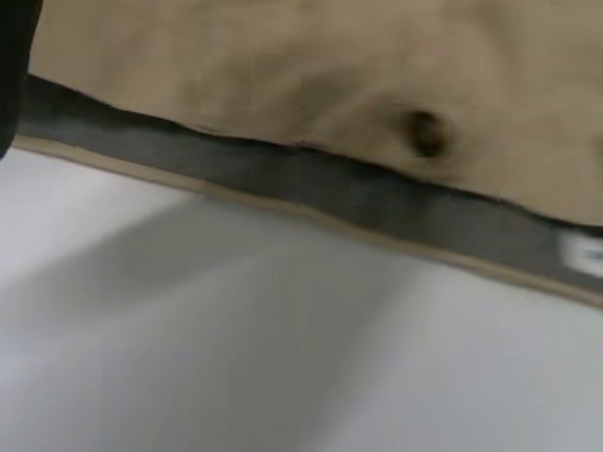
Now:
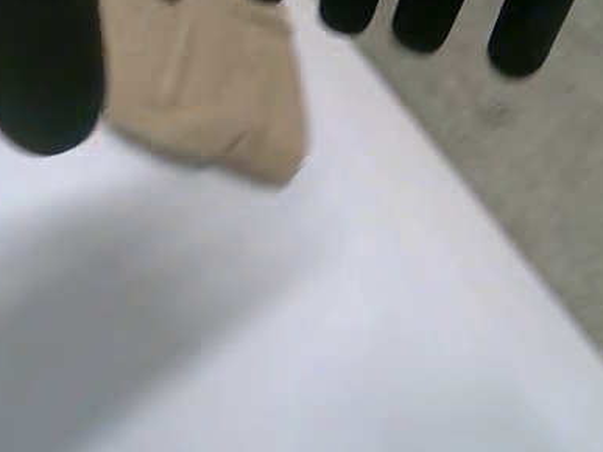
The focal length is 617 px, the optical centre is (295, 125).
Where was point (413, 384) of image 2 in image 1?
out of view
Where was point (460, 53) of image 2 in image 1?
out of view
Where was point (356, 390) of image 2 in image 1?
out of view
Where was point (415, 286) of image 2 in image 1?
out of view
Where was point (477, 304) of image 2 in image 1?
out of view
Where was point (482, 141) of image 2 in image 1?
out of view
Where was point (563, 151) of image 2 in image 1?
out of view
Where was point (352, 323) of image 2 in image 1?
out of view
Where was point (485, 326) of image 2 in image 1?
out of view
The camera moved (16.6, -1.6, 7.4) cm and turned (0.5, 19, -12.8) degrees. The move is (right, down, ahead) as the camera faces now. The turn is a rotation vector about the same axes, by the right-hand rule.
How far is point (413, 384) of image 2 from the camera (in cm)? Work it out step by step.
In image 1: out of view, so can't triangulate
Depth by eye ≈ 37.1 cm
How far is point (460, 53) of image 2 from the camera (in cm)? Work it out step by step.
In image 1: out of view, so can't triangulate
Depth by eye ≈ 61.7 cm
